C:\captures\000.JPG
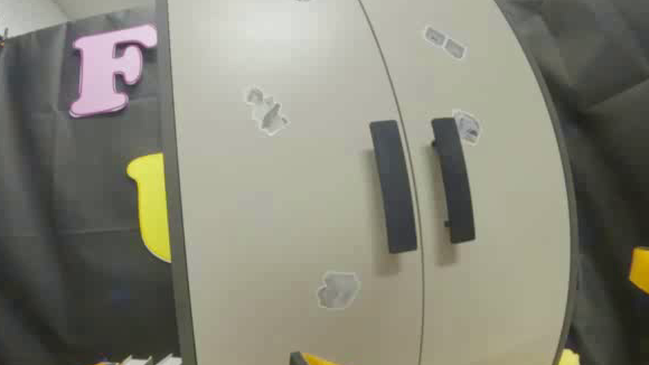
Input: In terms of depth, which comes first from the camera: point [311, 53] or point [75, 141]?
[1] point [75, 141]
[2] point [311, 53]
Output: 2
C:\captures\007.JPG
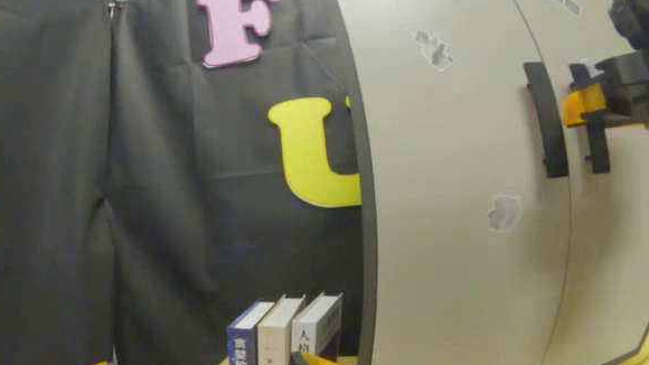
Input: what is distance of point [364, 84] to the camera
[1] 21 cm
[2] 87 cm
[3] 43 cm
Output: 3
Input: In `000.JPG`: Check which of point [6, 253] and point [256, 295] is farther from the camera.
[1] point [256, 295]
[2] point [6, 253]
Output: 2
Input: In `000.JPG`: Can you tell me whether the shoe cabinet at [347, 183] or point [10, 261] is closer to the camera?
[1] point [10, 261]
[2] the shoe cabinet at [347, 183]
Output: 2
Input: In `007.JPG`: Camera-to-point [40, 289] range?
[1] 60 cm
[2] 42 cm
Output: 1
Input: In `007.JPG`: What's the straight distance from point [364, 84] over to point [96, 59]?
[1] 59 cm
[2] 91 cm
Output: 2
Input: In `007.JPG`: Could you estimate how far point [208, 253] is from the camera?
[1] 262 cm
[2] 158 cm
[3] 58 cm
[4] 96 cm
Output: 4
